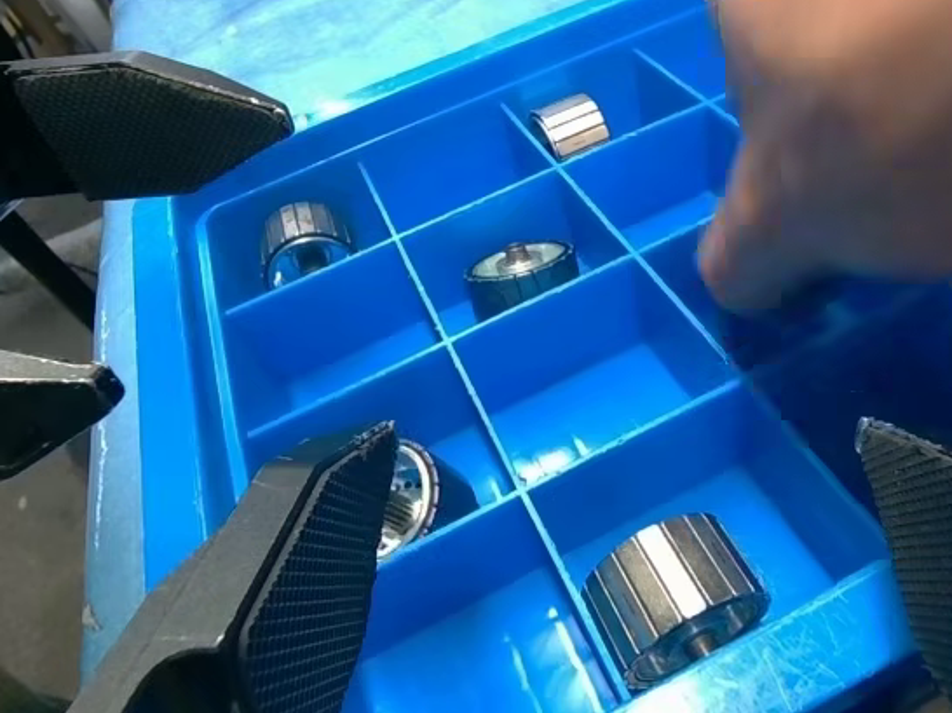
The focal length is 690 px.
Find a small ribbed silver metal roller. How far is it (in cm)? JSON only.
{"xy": [307, 237], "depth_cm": 22.6}
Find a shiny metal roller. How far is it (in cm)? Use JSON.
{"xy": [571, 124], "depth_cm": 24.4}
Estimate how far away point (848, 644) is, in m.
0.10
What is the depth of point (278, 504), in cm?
7.3
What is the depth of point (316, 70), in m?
0.42
